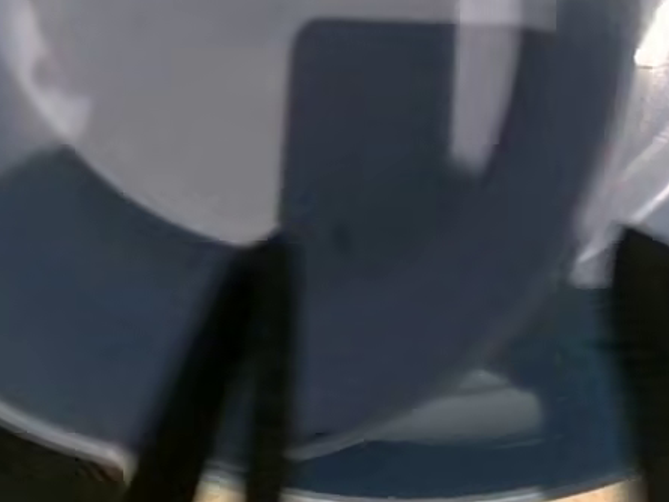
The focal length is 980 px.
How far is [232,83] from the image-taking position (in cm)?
17.4

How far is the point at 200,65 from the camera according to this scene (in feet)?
0.57

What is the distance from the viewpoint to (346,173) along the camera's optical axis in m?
0.17

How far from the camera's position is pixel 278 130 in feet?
0.57

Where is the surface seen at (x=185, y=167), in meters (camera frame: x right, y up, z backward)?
(-0.027, 0.015, -0.178)

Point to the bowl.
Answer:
(2,136)

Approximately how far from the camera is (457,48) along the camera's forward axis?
0.16 meters

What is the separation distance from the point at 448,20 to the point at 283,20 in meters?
0.03

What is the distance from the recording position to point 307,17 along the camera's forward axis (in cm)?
16.9

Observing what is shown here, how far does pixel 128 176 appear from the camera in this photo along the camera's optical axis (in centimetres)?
18.1

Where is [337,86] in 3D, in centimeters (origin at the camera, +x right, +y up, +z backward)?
(0.1, 2.8, -17.0)

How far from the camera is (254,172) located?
175 mm
